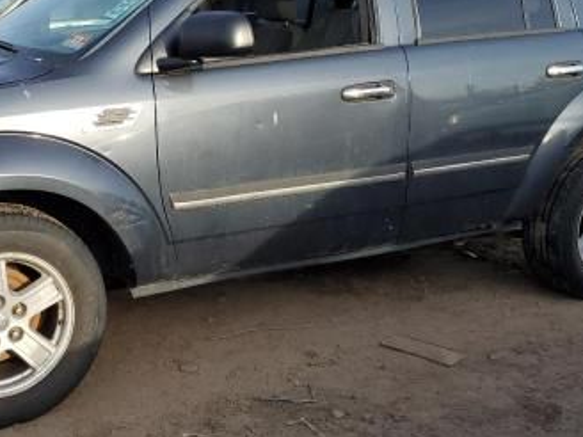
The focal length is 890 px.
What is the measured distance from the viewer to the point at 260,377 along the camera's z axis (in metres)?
3.75

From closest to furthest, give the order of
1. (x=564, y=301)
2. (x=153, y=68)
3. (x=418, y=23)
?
(x=153, y=68), (x=418, y=23), (x=564, y=301)

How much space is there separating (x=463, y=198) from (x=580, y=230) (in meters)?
0.76

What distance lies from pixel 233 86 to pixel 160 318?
1355mm

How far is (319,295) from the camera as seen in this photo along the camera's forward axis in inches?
186

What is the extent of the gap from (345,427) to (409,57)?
164cm

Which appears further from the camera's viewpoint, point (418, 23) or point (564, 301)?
point (564, 301)

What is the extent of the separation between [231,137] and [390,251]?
1.10 meters

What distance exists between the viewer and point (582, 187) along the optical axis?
15.1ft

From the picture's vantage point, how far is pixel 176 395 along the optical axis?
357 centimetres

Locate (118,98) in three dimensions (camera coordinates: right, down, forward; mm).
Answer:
(-657, -456, 3308)

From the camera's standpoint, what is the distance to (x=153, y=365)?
3.83 m

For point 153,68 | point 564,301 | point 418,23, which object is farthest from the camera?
point 564,301

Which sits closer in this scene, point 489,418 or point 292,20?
point 489,418

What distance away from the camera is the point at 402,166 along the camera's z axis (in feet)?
13.3

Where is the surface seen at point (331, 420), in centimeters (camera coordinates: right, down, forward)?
(15, 76, 344)

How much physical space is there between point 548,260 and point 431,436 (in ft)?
5.39

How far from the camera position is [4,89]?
10.3 ft

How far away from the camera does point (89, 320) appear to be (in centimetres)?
332

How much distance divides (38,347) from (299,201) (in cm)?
125

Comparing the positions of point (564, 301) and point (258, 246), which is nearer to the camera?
point (258, 246)

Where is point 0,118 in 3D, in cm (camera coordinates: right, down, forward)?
(-104, -36, 309)

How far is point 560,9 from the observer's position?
4.52m
